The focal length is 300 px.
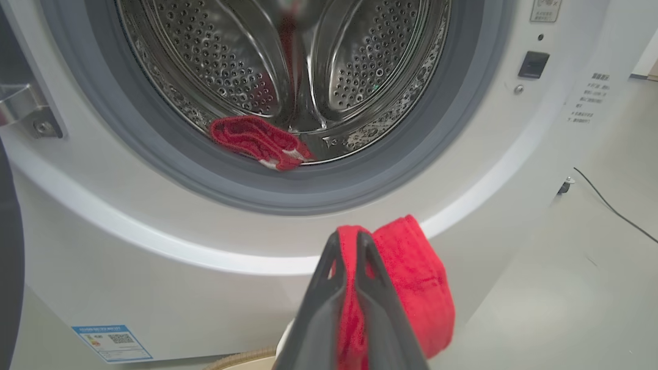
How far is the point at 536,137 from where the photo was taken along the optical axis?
0.255 m

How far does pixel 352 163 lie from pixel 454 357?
0.428 m

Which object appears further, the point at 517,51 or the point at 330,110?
the point at 330,110

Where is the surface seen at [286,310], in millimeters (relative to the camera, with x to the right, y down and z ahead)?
(-55, 162, 378)

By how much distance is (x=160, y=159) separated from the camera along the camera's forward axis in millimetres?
248

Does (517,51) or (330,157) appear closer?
(517,51)

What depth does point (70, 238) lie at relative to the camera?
0.269m

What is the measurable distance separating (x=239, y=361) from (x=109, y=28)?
338mm

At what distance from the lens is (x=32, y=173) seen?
22.6cm

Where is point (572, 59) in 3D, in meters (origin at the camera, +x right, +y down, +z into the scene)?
(0.182, -0.095, 0.215)

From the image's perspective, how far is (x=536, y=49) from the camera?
8.38 inches

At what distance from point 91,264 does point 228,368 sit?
182mm

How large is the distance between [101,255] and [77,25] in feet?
0.653

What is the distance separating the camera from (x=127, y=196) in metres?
0.259

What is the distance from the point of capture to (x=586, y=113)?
237mm

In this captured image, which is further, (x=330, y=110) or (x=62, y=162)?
(x=330, y=110)

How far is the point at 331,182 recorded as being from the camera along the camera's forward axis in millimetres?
285

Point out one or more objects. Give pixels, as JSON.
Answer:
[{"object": "drum", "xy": [346, 52]}]
